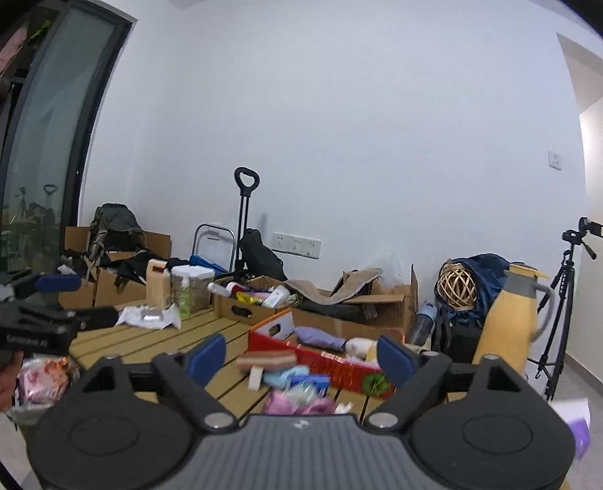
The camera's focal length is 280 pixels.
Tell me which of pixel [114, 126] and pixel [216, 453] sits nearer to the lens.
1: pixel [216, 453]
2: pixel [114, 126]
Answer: 1
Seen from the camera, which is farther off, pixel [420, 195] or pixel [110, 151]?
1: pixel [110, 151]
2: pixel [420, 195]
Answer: 1
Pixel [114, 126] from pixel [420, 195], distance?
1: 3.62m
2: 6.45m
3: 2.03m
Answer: 3
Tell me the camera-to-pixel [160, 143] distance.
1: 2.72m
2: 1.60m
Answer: 2
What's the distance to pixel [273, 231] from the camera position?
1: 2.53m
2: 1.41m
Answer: 2
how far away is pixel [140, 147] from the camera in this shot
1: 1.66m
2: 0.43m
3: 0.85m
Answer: 1
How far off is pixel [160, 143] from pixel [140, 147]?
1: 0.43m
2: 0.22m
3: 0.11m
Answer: 2
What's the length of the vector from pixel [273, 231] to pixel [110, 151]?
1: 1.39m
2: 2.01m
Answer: 1
